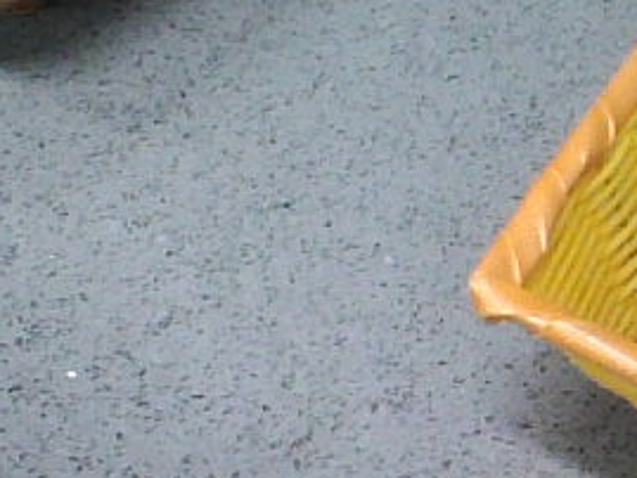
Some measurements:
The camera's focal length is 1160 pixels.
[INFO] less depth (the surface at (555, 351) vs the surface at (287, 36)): surface at (555, 351)
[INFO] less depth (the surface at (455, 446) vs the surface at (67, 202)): surface at (455, 446)
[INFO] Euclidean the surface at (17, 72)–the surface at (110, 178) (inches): 3.0
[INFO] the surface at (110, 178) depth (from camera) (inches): 17.0
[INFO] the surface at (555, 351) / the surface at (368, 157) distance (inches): 4.3
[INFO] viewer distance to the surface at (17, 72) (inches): 18.6
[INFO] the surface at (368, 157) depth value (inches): 17.2
